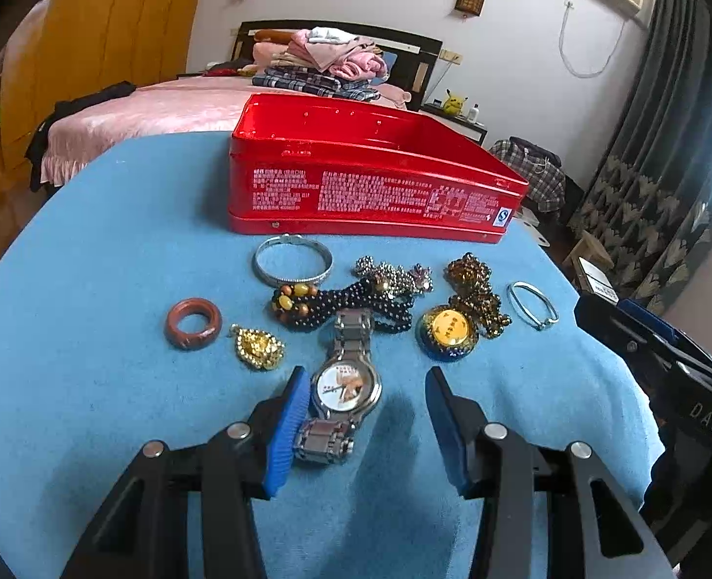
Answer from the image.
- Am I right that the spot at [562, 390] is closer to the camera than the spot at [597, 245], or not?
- yes
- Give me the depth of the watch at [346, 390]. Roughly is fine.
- Close to 4 inches.
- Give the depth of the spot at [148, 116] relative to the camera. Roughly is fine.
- Somewhere near 22 inches.
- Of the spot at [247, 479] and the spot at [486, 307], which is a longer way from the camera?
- the spot at [486, 307]
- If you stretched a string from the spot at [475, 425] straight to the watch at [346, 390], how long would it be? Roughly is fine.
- My estimate is 2 inches.
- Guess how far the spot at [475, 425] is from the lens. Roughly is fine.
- It's 3 inches away.
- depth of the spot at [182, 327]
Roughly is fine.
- Roughly 5 inches from the viewpoint.
